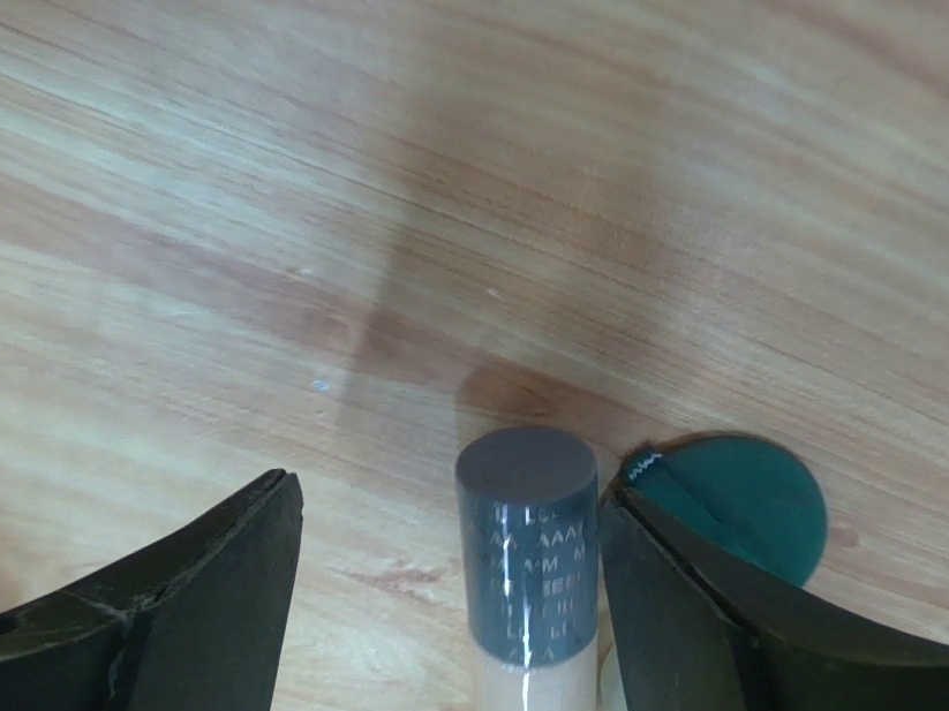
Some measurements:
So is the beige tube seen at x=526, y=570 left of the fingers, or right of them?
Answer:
Right.
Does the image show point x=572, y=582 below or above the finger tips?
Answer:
Below.
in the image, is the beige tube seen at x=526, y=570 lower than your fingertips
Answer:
Yes.
